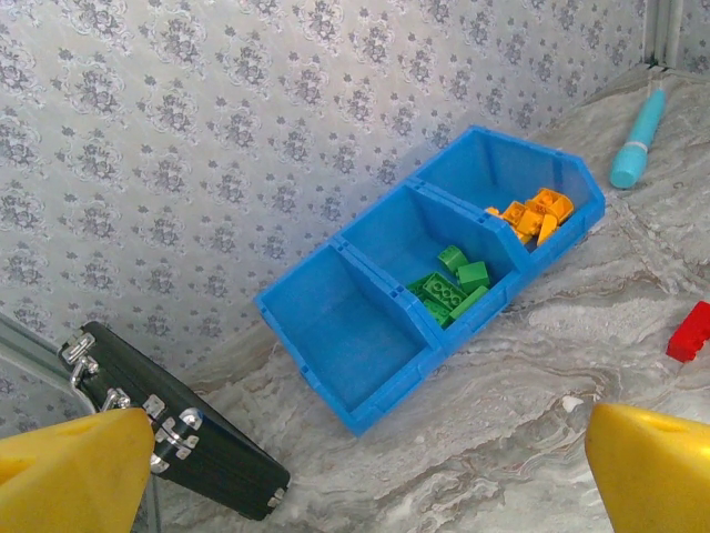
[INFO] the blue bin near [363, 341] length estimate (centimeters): 45.7
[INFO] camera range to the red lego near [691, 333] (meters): 0.459
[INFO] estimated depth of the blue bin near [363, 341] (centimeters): 65.6
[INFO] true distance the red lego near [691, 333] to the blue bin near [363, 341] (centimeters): 40.3
